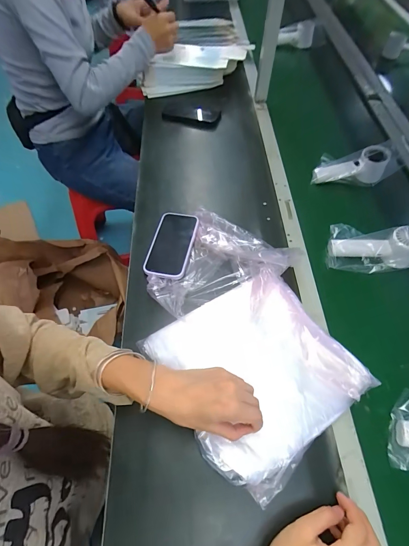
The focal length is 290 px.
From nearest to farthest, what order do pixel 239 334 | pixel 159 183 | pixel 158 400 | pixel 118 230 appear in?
1. pixel 158 400
2. pixel 239 334
3. pixel 159 183
4. pixel 118 230

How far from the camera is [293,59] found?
1.074 metres

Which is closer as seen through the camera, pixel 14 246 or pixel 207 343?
pixel 207 343

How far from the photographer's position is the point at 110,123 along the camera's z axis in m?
1.008

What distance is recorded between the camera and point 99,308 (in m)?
1.227

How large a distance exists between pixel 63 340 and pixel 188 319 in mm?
179

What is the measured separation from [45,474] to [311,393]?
1.076 ft

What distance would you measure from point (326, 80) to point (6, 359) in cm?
127.6

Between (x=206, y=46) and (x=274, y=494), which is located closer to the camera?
(x=274, y=494)

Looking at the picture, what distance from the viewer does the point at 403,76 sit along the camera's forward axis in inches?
46.05

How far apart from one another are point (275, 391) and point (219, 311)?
0.483ft

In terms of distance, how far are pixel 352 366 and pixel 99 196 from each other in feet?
3.040

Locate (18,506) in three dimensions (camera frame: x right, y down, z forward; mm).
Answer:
(-160, 201, 230)

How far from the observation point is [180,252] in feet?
1.789

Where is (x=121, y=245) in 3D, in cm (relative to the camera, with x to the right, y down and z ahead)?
(-45.5, -13.4, 164.0)

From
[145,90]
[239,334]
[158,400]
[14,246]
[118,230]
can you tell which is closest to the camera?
[158,400]

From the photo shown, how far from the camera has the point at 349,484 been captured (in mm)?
327

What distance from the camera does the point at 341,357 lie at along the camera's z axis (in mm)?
395

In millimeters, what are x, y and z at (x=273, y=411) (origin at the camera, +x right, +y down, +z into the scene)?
(91, 185, 358)

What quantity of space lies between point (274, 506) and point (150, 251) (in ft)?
1.455

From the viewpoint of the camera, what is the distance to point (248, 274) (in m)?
0.494

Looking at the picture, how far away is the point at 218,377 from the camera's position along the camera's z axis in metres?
0.313

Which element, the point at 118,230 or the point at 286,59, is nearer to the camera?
the point at 286,59
